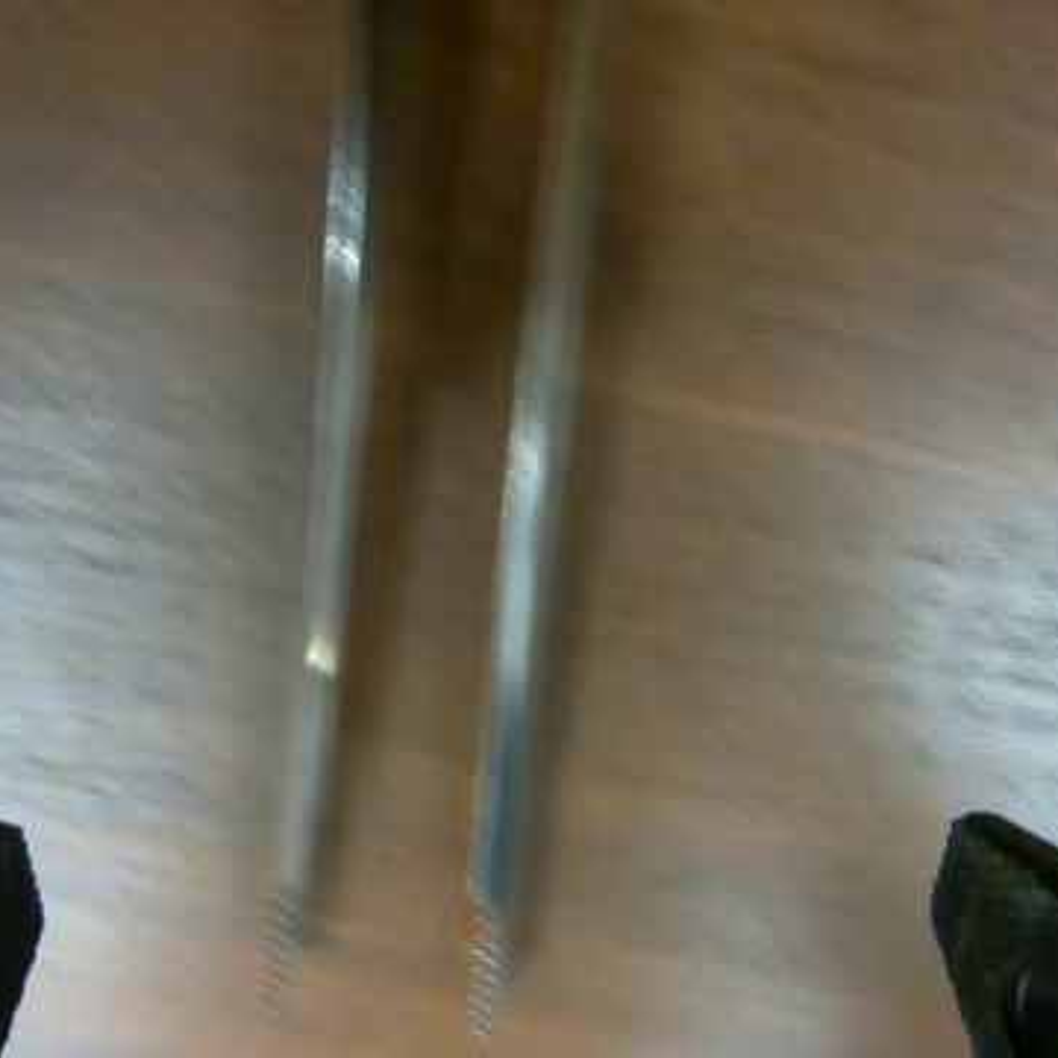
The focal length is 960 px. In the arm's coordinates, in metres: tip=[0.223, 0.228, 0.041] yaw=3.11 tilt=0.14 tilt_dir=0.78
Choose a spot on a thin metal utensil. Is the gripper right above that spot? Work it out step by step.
Thin metal utensil: at (565, 189)
Spot straight below the gripper: (526, 573)
Error right in the picture ≈ 0.003 m
Error up in the picture ≈ 0.054 m
Picture right, in the arm's axes = (cos(yaw), sin(yaw)) = (cos(3.11), sin(3.11)) = (-1.000, 0.032)
Picture up, in the arm's axes = (-sin(yaw), cos(yaw)) = (-0.032, -1.000)
Move = error right × picture right + error up × picture up = 0.003 × (-1.000, 0.032) + 0.054 × (-0.032, -1.000) = (-0.005, -0.054) m
Goal = tip + move = (0.223, 0.228) + (-0.005, -0.054) = (0.218, 0.174) m
Length of the move = √((-0.005)² + (-0.054)²) = 0.054 m
Lined up (within 0.02 m)? 0.054 ≥ 0.02, so no
